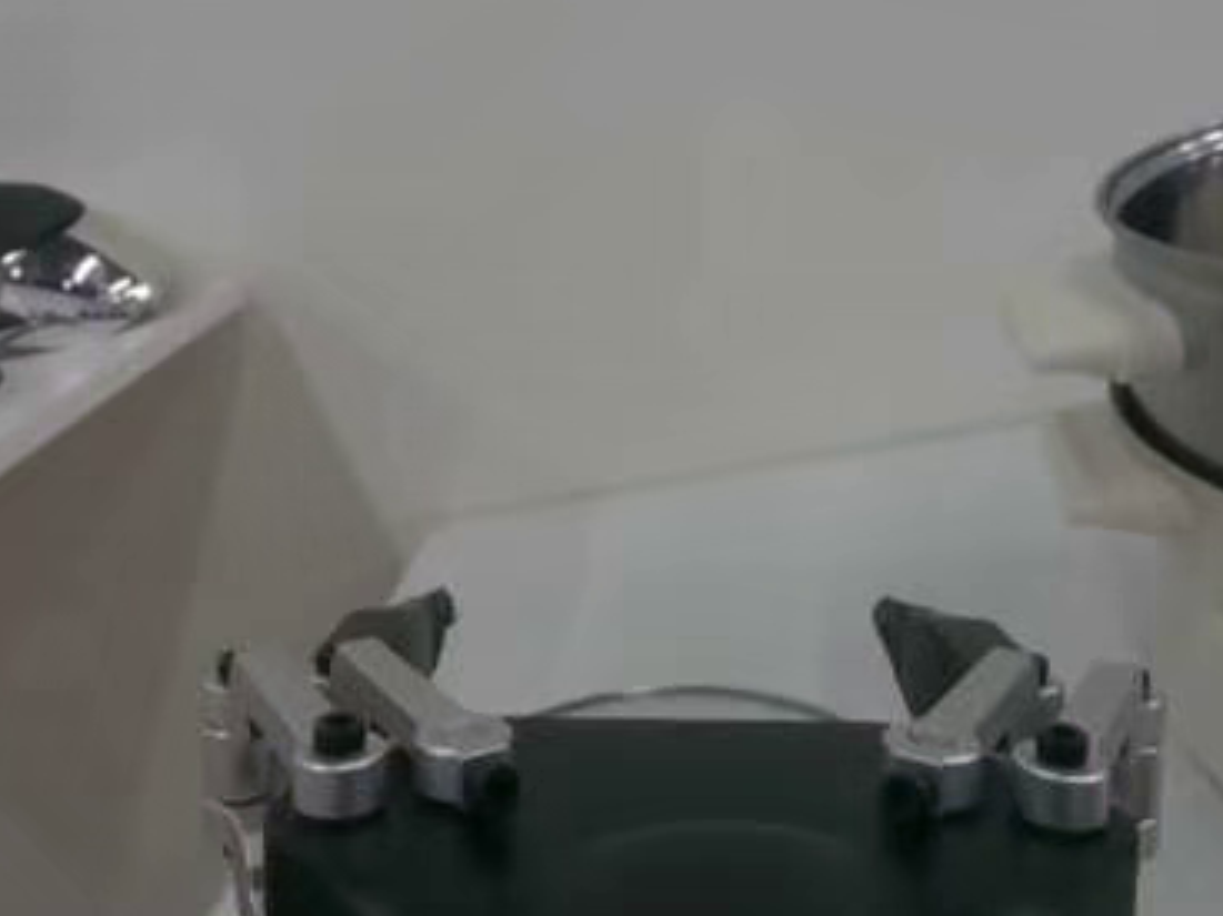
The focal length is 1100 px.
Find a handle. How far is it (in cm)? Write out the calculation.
Position in the image: (1084, 324)
Endpoints: (1012, 335), (1166, 306)
Apparent size = √((1166 − 1012)² + (335 − 306)²) = 157 px
True size ≈ 4.7 cm
Depth = focal length × true size / apparent size = 1100 × 4.7 / 157 = 32.9 cm
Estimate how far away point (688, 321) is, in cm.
73.6
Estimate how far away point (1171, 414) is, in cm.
35.2
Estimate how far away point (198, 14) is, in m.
0.696
